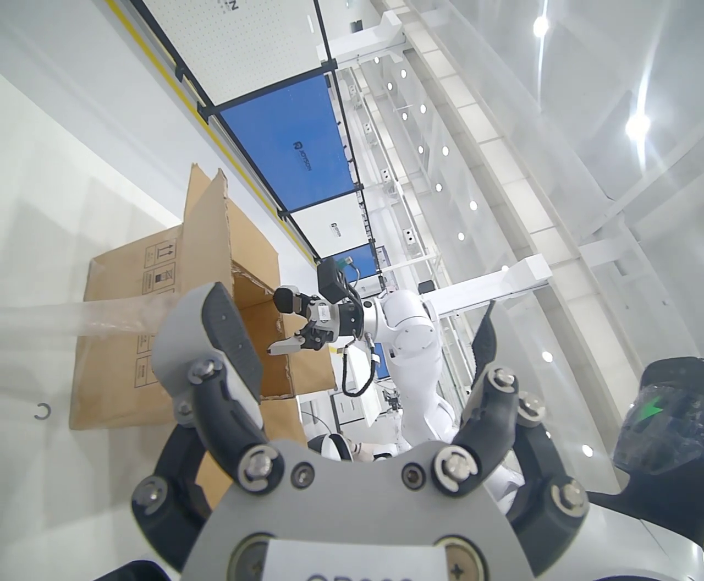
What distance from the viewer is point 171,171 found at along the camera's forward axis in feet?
5.120

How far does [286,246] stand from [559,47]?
481.4 cm

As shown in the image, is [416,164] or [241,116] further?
[416,164]

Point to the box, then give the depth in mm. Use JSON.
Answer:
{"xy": [117, 382], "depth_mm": 282}

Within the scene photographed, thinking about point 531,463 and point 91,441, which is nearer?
point 531,463

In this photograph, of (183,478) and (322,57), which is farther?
(322,57)

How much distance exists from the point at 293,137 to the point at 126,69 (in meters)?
1.394

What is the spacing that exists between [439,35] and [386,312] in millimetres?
7720

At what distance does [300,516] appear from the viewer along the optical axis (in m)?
0.052

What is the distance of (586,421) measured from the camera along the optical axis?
172.32 inches

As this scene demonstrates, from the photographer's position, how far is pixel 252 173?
2.822 metres

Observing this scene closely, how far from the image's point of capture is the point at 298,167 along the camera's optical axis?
2.872 meters

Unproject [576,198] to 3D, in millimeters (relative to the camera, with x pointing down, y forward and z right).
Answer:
(-1484, 4050, 3478)

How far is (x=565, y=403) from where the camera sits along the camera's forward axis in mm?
4686

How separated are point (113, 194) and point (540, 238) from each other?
5.381m

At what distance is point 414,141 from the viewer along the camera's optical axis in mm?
6881

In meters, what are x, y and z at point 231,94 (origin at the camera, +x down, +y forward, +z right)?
(-1.594, 2.054, -1.041)

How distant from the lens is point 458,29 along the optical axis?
4.927 meters
